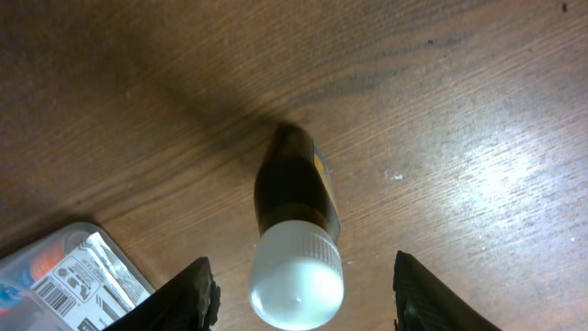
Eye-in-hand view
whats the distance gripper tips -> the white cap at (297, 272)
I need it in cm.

1.0 centimeters

